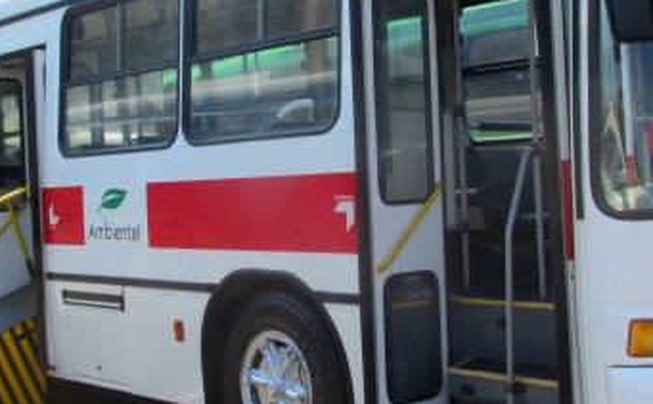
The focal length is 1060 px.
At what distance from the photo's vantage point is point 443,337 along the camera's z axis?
17.0 feet

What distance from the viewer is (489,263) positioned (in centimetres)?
543

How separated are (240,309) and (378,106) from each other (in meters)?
1.54

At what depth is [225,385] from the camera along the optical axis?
19.3ft

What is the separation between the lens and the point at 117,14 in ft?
21.8

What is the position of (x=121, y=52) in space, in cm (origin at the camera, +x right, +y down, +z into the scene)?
(-129, -94, 660)

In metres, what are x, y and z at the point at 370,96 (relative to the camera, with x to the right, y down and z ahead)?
(0.21, -0.50, 4.96)

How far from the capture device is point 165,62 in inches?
245

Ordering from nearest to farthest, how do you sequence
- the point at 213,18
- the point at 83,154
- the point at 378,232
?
the point at 378,232 < the point at 213,18 < the point at 83,154

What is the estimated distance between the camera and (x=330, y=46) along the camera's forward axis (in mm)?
5185

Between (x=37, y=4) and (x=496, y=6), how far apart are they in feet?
11.2

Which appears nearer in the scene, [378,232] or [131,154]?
[378,232]

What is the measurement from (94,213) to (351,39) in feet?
8.54

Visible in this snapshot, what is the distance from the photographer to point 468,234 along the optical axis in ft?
17.8

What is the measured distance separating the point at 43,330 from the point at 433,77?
3.58 metres

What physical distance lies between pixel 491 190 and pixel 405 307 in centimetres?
86

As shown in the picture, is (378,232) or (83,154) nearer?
(378,232)

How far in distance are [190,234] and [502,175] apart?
1.79m

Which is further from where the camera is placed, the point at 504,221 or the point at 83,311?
the point at 83,311

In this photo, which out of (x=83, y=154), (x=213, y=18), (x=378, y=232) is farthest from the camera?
(x=83, y=154)

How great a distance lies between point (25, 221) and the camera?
8406mm

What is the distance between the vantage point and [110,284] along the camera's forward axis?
22.0 ft

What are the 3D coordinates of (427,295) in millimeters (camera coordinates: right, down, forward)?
(492, 455, 5141)
